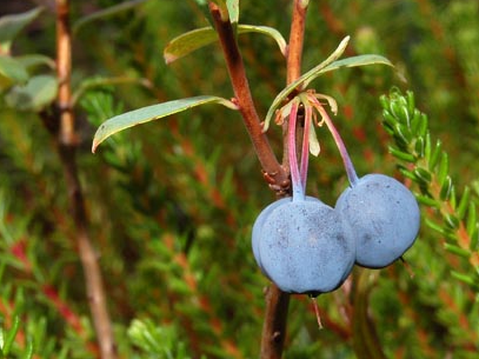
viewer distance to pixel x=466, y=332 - 7 inches
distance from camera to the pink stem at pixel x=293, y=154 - 4 inches
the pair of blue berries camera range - 4 inches
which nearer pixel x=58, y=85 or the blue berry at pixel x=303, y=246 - the blue berry at pixel x=303, y=246
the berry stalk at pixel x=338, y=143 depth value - 4 inches
